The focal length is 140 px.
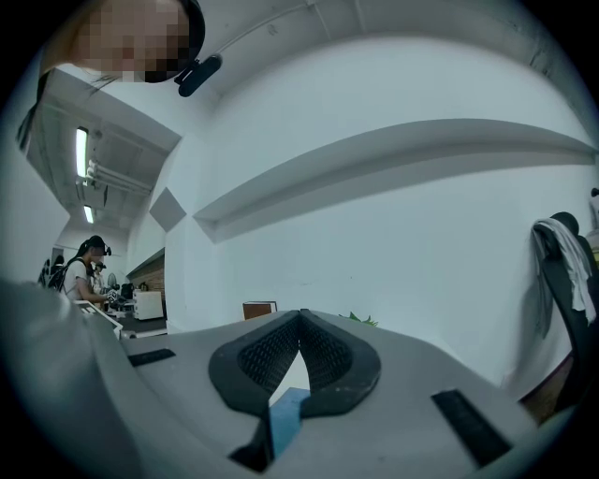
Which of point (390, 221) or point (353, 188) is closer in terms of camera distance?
point (390, 221)

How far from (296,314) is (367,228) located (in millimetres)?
459

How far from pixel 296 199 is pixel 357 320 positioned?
1.757 feet

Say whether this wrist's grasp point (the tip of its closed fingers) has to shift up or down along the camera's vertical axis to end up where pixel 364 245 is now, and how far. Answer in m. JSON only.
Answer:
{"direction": "up", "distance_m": 0.032}

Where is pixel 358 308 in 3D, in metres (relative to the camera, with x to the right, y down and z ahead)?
(0.202, 0.239, 0.444)

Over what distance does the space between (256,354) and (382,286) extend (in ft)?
1.576

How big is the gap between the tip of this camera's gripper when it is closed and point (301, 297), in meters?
0.460

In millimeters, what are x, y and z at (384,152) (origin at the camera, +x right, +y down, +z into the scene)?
(330, -344, 463)

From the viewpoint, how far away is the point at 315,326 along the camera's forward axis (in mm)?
85

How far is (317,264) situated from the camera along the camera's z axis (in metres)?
0.530

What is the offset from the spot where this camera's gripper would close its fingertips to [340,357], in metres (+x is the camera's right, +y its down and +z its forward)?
(0.028, 0.009, -0.046)

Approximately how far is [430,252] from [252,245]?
2.421ft

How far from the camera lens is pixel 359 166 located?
0.521 metres

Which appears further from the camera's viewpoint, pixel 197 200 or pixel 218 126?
pixel 218 126

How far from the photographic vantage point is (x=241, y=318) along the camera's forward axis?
0.632 m

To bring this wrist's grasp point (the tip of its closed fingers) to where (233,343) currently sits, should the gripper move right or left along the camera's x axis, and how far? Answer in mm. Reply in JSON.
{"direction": "left", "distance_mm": 27}

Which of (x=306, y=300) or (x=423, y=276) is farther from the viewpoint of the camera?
(x=306, y=300)

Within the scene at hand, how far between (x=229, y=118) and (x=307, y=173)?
86.0 cm

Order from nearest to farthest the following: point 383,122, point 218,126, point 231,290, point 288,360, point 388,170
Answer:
point 288,360 → point 383,122 → point 388,170 → point 231,290 → point 218,126

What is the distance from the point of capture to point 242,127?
2.173 ft

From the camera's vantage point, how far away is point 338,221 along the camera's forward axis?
525mm

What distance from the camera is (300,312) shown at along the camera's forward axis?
0.331ft

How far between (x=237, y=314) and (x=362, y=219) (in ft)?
2.426

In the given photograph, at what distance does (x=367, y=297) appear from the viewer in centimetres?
44.1

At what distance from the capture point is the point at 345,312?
1.507ft

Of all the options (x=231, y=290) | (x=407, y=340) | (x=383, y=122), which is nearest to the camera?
(x=407, y=340)

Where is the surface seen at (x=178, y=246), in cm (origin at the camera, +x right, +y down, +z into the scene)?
(-70.8, 4.0, 67.0)
